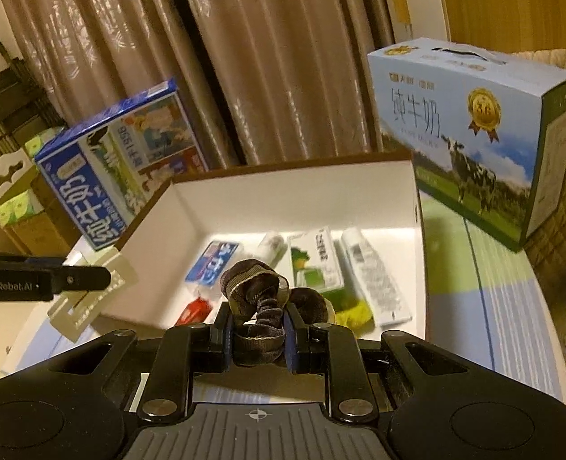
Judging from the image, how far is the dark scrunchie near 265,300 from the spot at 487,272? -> Roughly 32.8 cm
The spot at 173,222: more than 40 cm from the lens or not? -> Yep
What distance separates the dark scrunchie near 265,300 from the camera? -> Roughly 13.2 cm
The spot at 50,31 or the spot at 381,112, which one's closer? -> The spot at 381,112
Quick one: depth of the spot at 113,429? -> Roughly 4.6 cm
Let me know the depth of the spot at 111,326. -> Roughly 29.0 cm
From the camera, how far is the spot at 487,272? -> Roughly 34.2 cm
